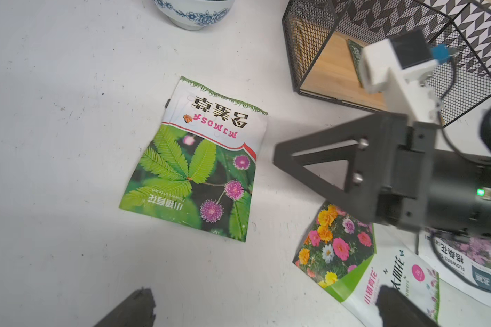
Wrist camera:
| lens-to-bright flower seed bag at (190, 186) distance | 210 mm |
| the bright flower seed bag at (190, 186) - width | 103 mm |
